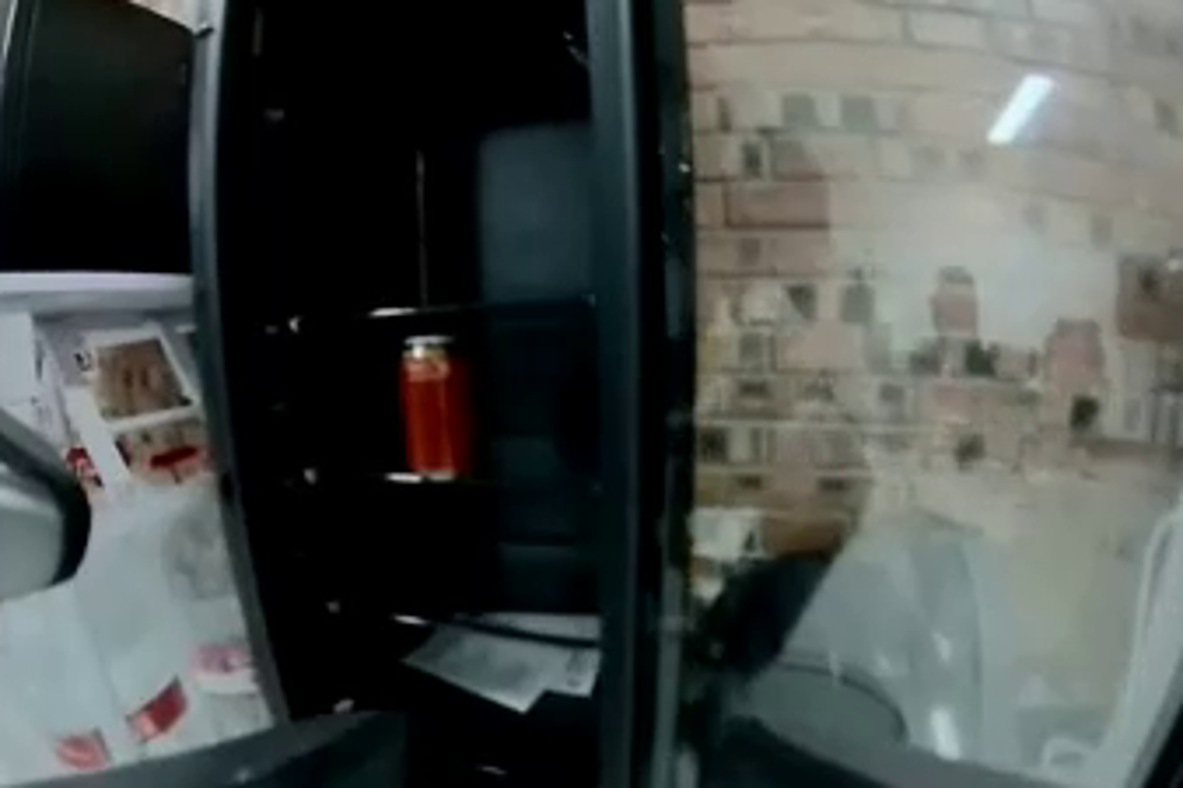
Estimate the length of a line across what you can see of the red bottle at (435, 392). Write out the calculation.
True size ~ 11.5 cm
Edges: (435, 337), (435, 478)
Size in the image = 478 - 337 = 141 px
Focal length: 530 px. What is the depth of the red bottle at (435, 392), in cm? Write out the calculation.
Depth = focal length * true size / size in the image = 530 * 11.5 / 141 = 43.2 cm
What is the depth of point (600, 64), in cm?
20.6
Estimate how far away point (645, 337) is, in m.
0.23
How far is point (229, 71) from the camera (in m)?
0.34
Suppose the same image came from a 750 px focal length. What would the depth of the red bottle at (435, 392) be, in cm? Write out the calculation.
Depth = focal length * true size / size in the image = 750 * 11.5 / 141 = 61.2 cm
